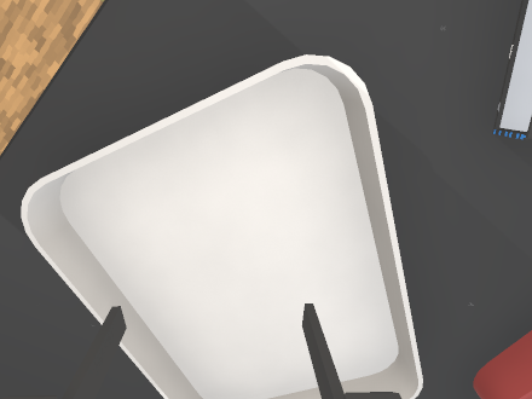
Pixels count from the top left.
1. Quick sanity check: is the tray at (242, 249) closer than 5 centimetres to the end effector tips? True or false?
False
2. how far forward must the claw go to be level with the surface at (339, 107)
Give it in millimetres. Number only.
62
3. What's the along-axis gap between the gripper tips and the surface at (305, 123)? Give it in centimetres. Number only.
6.3
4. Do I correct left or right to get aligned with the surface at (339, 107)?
right
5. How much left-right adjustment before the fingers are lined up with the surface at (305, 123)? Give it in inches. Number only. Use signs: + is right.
1.6
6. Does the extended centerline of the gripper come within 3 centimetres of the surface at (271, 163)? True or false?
False
